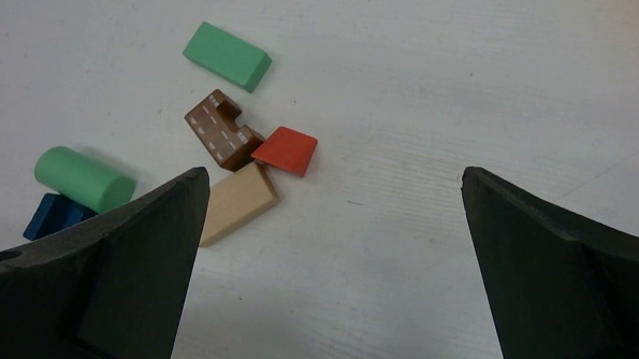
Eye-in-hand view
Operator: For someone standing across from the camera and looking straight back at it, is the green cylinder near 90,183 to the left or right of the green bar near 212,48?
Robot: right
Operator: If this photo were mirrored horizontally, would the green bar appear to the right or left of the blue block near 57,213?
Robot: left
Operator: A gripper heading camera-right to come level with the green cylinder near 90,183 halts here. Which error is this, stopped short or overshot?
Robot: overshot
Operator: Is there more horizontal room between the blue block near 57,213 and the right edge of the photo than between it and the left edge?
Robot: yes
